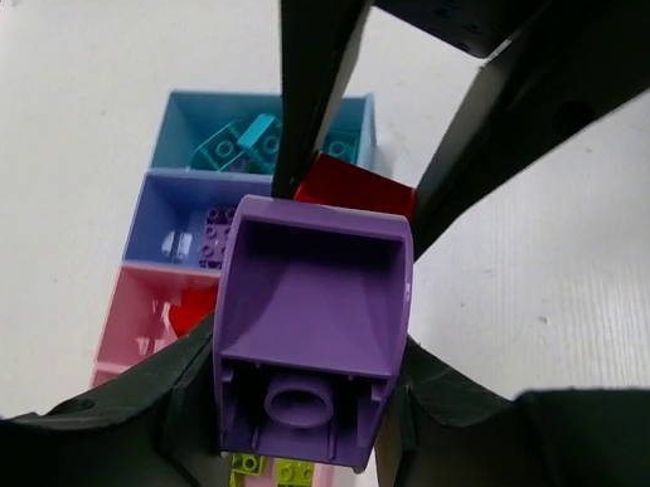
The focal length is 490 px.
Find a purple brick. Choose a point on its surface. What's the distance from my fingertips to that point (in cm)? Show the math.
Where the fingertips would meet: at (304, 314), depth ≈ 14.9 cm
Purple brick: at (315, 285), depth ≈ 9.8 cm
Forward = object depth - fingertip depth = 9.8 - 14.9 = -5.1 cm
Right of the fingertips ≈ 0.4 cm
Down from the fingertips ≈ -1.1 cm
Straight-line distance = √(forward² + right² + down²) = √((-5.1)² + 0.4² + (-1.1)²) = 5.2 cm
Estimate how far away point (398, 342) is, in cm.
9.0
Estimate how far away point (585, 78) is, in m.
0.093
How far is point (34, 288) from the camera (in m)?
0.442
